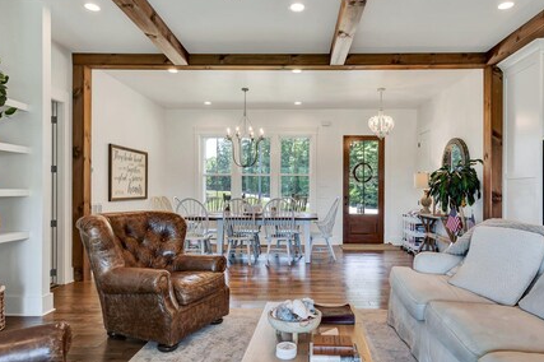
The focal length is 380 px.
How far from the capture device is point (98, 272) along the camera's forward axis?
114 inches

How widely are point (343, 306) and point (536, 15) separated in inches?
132

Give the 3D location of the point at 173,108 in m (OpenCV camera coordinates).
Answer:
(-1.98, -1.46, 7.92)

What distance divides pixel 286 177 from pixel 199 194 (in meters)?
1.83

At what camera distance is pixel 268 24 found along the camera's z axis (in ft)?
12.8

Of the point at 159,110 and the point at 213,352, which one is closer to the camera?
the point at 213,352

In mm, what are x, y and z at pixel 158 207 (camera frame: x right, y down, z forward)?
(-1918, 452, 6579)

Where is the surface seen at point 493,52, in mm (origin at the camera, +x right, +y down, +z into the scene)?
(2630, -1513, 4377)

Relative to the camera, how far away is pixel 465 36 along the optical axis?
406cm

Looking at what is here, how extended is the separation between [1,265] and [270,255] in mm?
3615

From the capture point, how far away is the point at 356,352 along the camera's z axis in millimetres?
1670

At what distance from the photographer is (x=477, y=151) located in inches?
192

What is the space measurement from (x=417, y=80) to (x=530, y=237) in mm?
3845

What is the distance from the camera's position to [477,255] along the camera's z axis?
257cm

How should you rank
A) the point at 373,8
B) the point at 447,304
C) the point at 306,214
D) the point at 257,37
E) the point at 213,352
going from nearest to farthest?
the point at 447,304
the point at 213,352
the point at 373,8
the point at 257,37
the point at 306,214

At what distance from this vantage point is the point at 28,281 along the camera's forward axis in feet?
11.8

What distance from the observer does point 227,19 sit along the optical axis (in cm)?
381

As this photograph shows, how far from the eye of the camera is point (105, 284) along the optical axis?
2.86m

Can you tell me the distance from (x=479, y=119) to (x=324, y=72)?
7.01 ft

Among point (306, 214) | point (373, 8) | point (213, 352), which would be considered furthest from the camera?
point (306, 214)

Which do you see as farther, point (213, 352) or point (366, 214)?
point (366, 214)

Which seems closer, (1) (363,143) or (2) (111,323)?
(2) (111,323)

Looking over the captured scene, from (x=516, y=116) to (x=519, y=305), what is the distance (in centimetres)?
284
